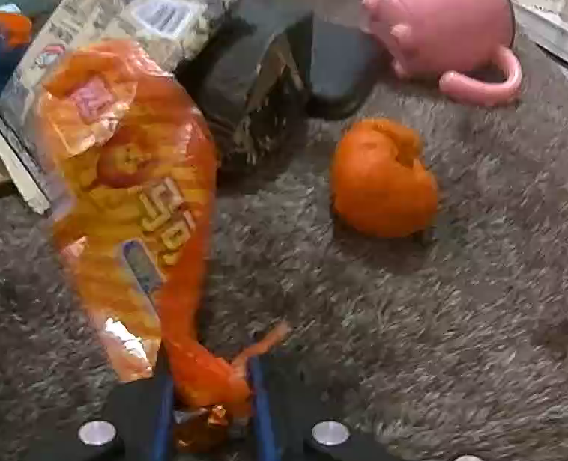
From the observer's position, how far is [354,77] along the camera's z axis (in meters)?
0.224

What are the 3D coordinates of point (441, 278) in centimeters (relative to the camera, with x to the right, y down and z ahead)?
(5.6, 1.7, 15.6)

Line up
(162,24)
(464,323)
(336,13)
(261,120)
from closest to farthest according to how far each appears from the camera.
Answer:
1. (464,323)
2. (162,24)
3. (261,120)
4. (336,13)

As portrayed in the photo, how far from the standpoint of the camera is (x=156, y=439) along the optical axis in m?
0.075

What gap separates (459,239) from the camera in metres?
0.169

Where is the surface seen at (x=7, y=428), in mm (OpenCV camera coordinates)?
(-77, 58, 106)

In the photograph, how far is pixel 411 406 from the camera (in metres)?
0.121

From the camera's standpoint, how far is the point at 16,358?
12.1 centimetres

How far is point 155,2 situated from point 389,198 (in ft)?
0.398

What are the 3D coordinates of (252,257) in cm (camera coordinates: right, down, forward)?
(-1.0, 0.9, 15.6)

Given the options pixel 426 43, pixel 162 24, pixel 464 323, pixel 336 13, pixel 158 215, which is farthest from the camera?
pixel 336 13

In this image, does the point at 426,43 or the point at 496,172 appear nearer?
the point at 496,172

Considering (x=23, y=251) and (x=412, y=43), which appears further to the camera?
(x=412, y=43)

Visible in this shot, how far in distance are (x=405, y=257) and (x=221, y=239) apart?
66 millimetres

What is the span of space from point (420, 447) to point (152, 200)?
9.8cm

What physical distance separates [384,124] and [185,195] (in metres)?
0.087

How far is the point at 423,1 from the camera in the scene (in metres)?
0.218

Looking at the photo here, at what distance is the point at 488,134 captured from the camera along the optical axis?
21.2cm

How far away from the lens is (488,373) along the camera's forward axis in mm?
129

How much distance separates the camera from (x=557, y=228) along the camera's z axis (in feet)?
0.574

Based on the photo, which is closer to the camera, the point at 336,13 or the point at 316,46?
the point at 316,46

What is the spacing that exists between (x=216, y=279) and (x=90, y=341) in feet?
0.148

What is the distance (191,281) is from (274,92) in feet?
0.356
